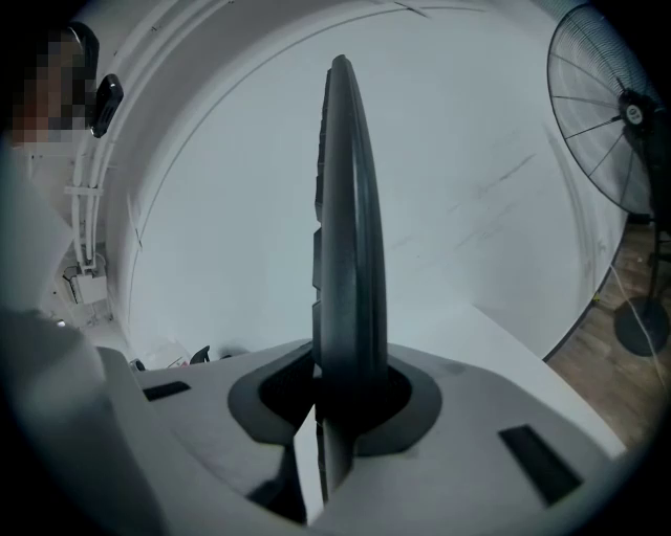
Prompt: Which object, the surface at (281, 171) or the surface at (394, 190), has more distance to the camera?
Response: The surface at (281, 171) is farther.

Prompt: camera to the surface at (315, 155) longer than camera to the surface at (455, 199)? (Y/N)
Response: Y

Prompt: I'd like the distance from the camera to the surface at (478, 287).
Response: It's about 37.7 cm away.

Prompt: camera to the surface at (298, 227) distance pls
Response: Somewhere near 48.1 cm.

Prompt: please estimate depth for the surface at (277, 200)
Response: Looks like 48.0 cm.

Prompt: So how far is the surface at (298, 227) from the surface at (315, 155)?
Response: About 23.8 cm, straight-line.

